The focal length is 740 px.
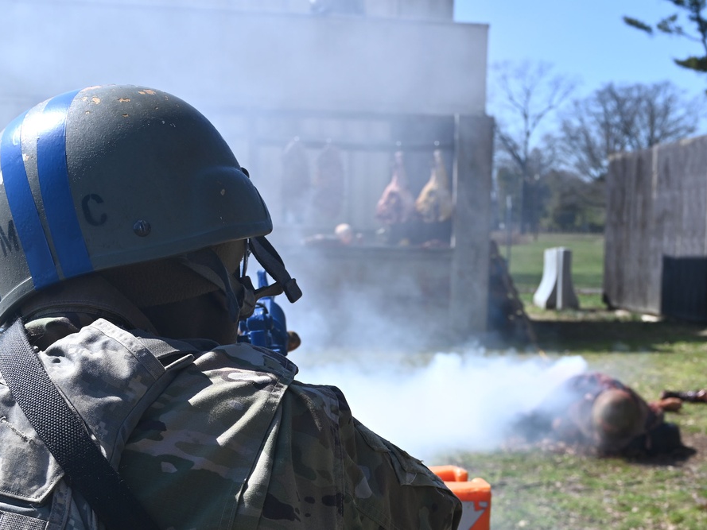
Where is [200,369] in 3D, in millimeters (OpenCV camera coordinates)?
(-241, 164, 1175)

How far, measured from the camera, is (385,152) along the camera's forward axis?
12.7 metres

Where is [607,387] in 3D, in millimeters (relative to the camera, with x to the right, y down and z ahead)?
(1826, 879, 5292)

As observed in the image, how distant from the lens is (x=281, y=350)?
7.92ft

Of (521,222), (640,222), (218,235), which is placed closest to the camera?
(218,235)

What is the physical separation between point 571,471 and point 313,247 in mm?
5566

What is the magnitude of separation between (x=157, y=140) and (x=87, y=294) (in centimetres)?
34

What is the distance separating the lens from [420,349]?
9066mm

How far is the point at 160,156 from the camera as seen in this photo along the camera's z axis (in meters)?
1.49

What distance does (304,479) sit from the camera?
1.11 meters

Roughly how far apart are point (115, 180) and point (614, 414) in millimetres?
4432

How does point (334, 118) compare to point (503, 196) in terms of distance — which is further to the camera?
point (503, 196)

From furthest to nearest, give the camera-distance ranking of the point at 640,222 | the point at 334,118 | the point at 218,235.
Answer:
1. the point at 640,222
2. the point at 334,118
3. the point at 218,235

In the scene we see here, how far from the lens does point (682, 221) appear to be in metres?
11.7

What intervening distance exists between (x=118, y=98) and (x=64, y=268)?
1.20 ft

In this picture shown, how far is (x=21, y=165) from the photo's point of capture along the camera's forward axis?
1476 mm

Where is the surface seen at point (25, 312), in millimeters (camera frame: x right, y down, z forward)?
(-654, 95, 1490)

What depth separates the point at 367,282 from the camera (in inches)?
384

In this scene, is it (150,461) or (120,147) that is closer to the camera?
(150,461)

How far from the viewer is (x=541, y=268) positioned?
85.4 ft

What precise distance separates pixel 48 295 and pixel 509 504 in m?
3.43

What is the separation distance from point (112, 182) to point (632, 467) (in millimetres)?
4442

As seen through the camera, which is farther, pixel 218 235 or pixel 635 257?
pixel 635 257
